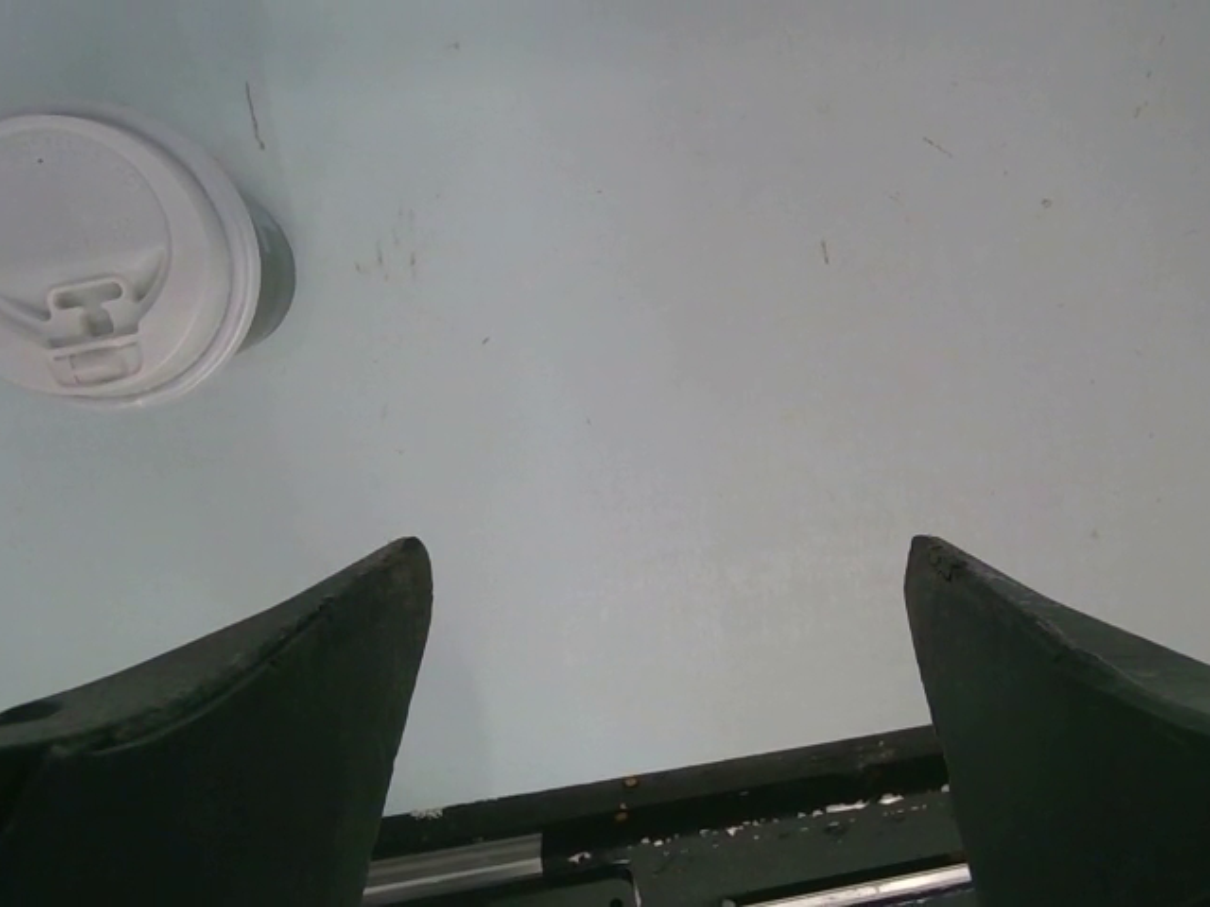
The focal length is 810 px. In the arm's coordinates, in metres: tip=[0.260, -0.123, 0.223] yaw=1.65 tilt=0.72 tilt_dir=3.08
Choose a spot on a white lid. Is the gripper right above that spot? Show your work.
White lid: at (89, 259)
Where the gripper would land: (614, 417)
Offset right in the image ≈ -0.156 m
Offset up in the image ≈ 0.062 m
Image right, in the arm's axes = (cos(yaw), sin(yaw)) = (cos(1.65), sin(1.65)) = (-0.079, 0.997)
Image up, in the arm's axes = (-sin(yaw), cos(yaw)) = (-0.997, -0.079)
Move = offset right × image right + offset up × image up = -0.156 × (-0.079, 0.997) + 0.062 × (-0.997, -0.079) = (-0.049, -0.160) m
Target = tip + move = (0.260, -0.123) + (-0.049, -0.160) = (0.211, -0.283) m
Length of the move = √((-0.049)² + (-0.160)²) = 0.167 m
Lined up (within 0.02 m)? 0.167 ≥ 0.02, so no
